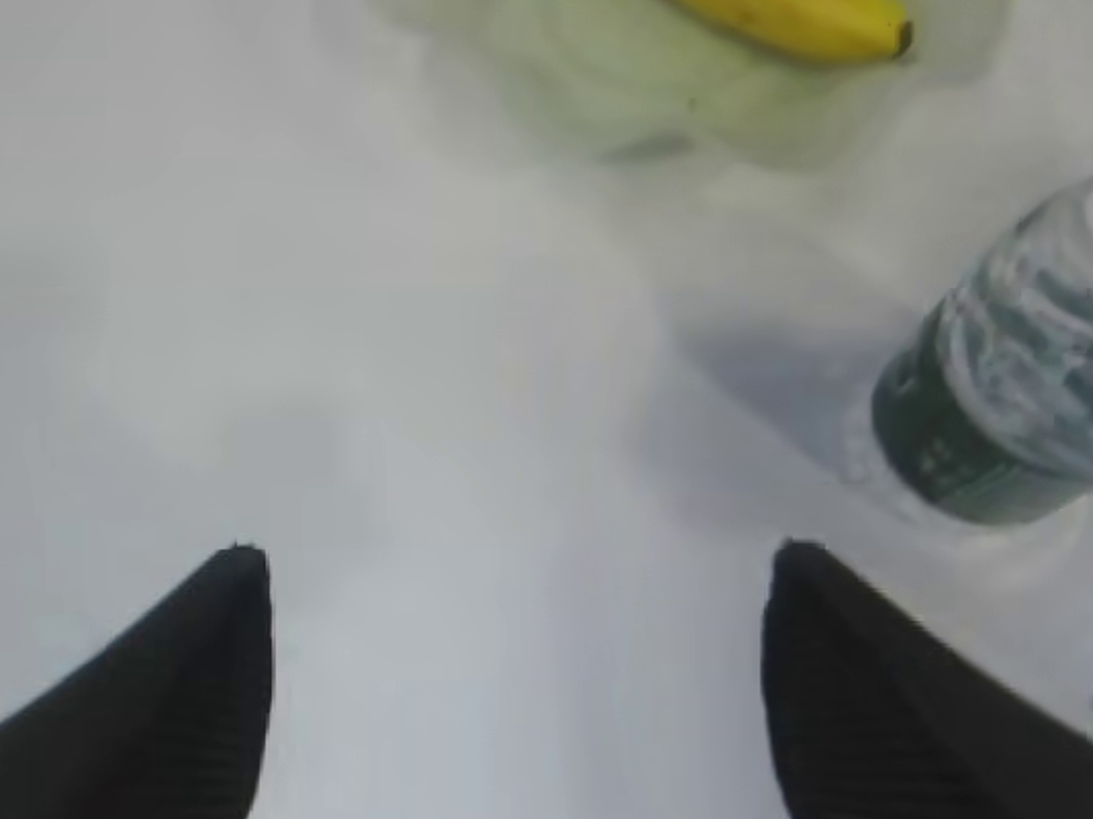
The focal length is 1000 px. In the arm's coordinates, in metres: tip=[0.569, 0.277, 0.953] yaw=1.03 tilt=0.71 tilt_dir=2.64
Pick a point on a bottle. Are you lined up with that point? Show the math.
Bottle: at (1014, 407)
Where the gripper would land if it went straight down: (531, 673)
Error right in the picture ~ 0.106 m
Error up in the picture ~ 0.053 m
Picture right, in the arm's axes = (cos(yaw), sin(yaw)) = (cos(1.03), sin(1.03)) = (0.515, 0.857)
Picture up, in the arm's axes = (-sin(yaw), cos(yaw)) = (-0.857, 0.515)
Move = error right * picture right + error up * picture up = 0.106 * (0.515, 0.857) + 0.053 * (-0.857, 0.515) = (0.009, 0.118) m
New position = tip + move = (0.569, 0.277) + (0.009, 0.118) = (0.578, 0.395) m
Distance to move = sqrt(0.009**2 + 0.118**2) = 0.118 m
Lined up (within 0.02 m)? 0.118 >= 0.02, so no
